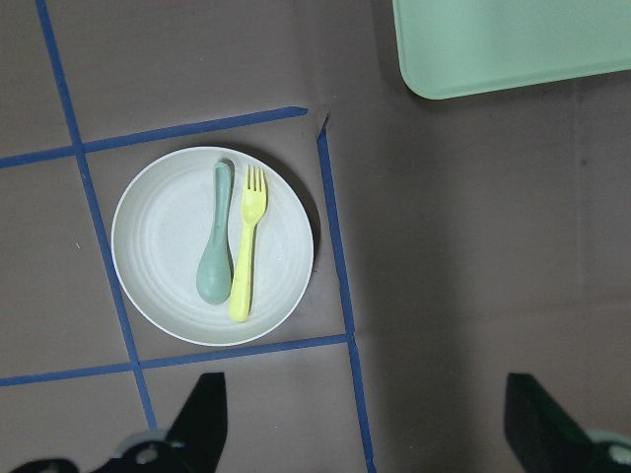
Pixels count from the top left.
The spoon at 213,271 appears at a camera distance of 46.8 cm.
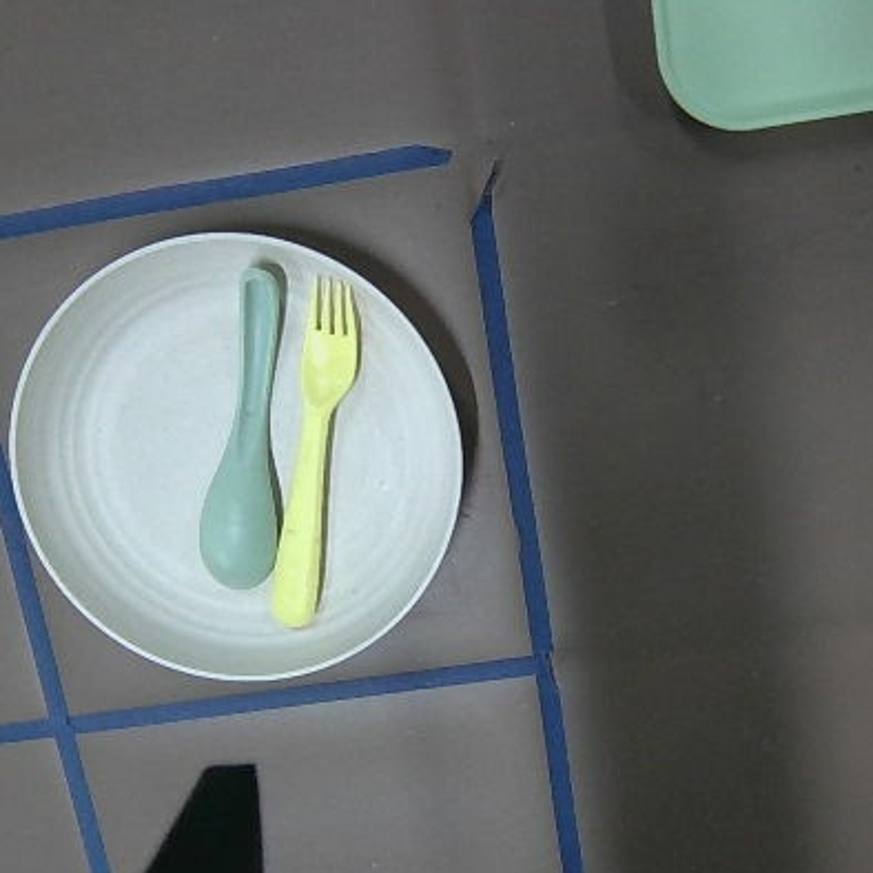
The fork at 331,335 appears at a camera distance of 44.9 cm.
